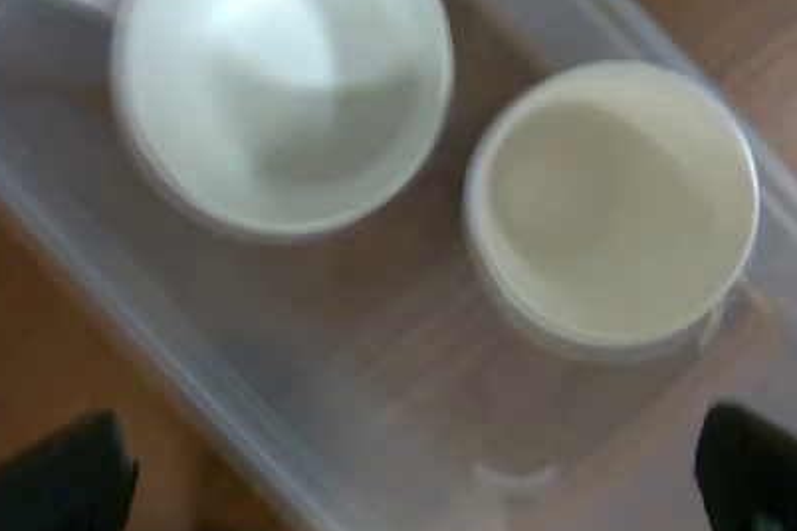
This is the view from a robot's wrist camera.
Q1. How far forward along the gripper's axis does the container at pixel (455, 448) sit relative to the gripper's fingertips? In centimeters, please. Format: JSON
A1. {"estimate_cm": 15.9}

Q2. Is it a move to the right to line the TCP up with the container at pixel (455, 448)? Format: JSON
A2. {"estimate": true}

